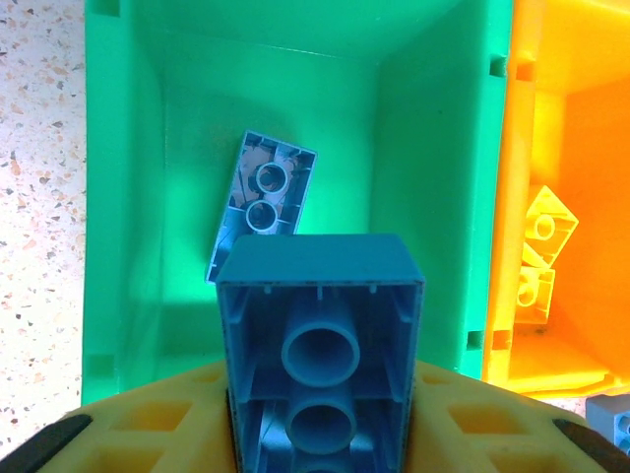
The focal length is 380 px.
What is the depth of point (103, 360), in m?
0.099
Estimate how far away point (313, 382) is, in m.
0.067
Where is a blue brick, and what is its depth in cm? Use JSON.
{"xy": [606, 411], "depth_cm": 24.4}
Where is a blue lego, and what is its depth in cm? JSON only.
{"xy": [320, 309], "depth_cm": 6.6}
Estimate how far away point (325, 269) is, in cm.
6.5
